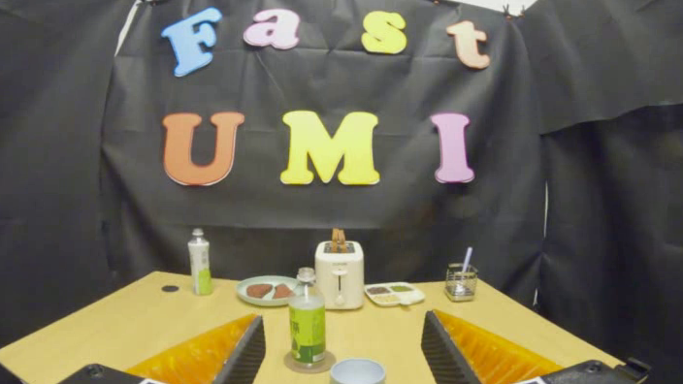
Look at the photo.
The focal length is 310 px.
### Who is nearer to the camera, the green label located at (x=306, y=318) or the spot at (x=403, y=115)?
green label located at (x=306, y=318)

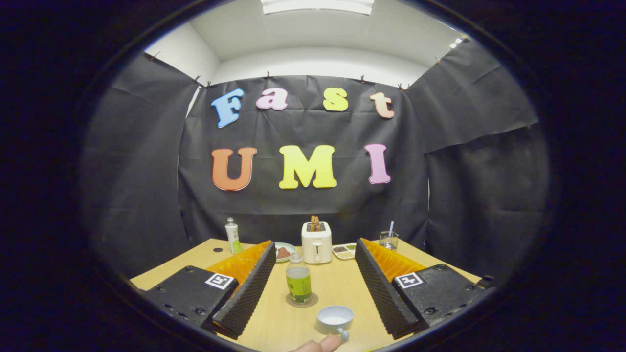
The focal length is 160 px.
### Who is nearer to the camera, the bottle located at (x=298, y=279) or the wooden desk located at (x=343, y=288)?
bottle

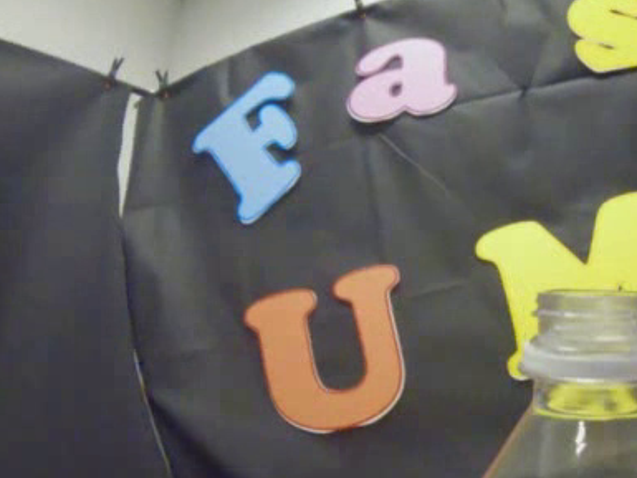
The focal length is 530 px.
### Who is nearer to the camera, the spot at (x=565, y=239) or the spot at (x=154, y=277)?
spot at (x=565, y=239)

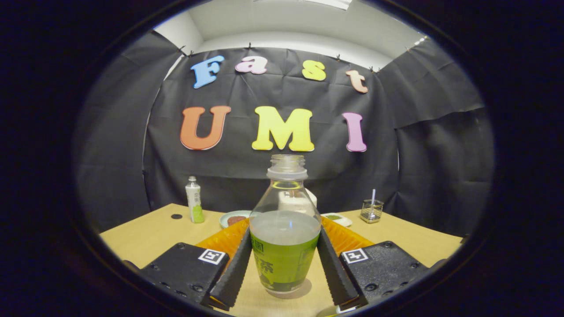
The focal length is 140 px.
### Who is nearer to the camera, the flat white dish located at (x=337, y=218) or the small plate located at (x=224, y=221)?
small plate

